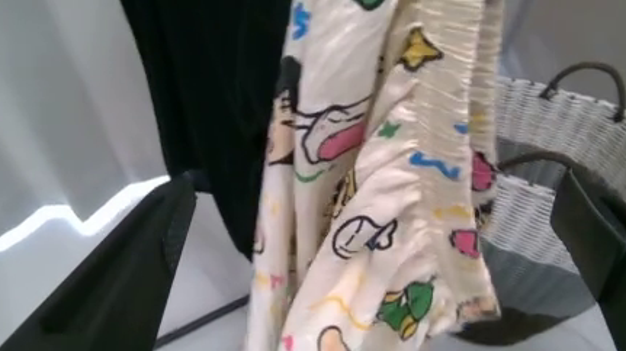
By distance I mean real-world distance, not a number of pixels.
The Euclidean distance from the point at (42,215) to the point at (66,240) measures 3.0 in.
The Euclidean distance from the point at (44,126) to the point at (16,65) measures 5.4 in.
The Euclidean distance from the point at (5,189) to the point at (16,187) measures 0.8 in.
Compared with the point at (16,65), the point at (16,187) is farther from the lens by 6.0 in.
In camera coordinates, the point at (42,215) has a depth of 43.8 in.
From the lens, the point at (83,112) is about 39.9 in away.
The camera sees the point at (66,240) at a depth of 44.1 in.
